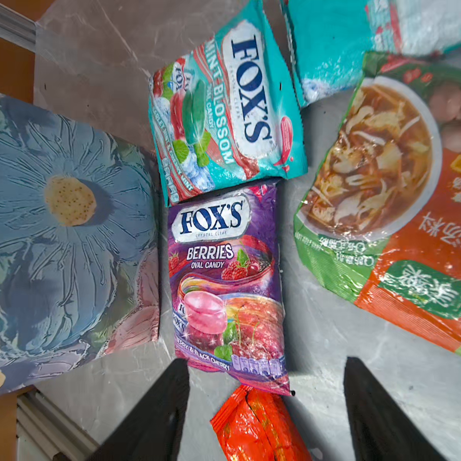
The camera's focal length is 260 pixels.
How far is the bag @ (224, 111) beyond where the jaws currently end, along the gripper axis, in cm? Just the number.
15.8
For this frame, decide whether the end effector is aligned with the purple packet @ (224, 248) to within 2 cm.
No.
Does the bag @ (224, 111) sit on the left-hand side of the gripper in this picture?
Yes.
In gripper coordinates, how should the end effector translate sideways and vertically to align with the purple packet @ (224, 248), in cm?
3.2 left; 2.7 down
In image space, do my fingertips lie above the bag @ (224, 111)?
No.
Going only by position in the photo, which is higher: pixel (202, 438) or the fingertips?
The fingertips.
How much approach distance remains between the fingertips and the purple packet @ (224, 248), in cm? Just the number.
12.3
